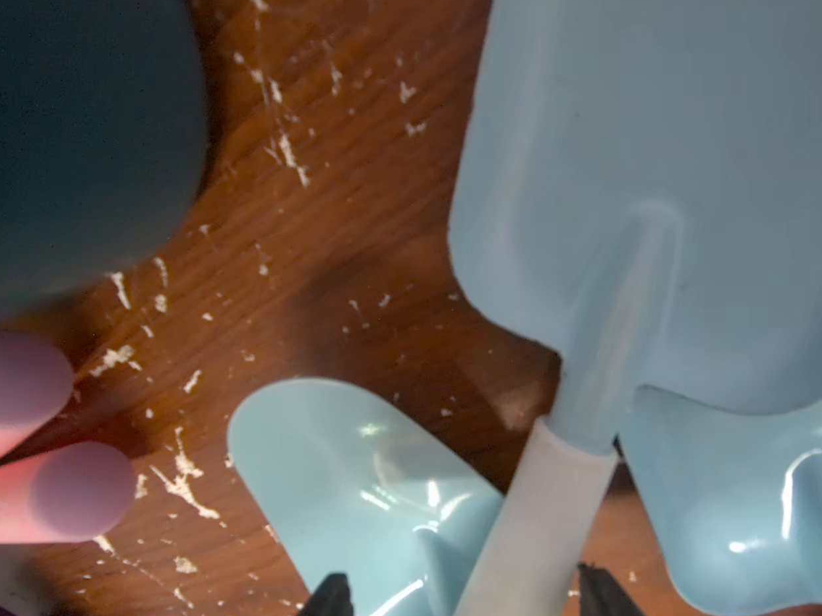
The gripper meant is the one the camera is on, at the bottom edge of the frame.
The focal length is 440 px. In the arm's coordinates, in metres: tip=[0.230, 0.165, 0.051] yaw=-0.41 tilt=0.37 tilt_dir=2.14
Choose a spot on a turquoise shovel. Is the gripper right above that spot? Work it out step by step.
Turquoise shovel: at (688, 153)
Spot straight below the gripper: (484, 529)
Offset right in the image ≈ 0.034 m
Offset up in the image ≈ 0.083 m
Image right, in the arm's axes = (cos(yaw), sin(yaw)) = (cos(-0.41), sin(-0.41)) = (0.917, -0.399)
Image up, in the arm's axes = (-sin(yaw), cos(yaw)) = (0.399, 0.917)
Move = offset right * image right + offset up * image up = 0.034 * (0.917, -0.399) + 0.083 * (0.399, 0.917) = (0.064, 0.063) m
New position = tip + move = (0.230, 0.165) + (0.064, 0.063) = (0.294, 0.228) m
Distance to move = sqrt(0.064^2 + 0.063^2) = 0.090 m
Lined up (within 0.02 m)? 0.090 >= 0.02, so no
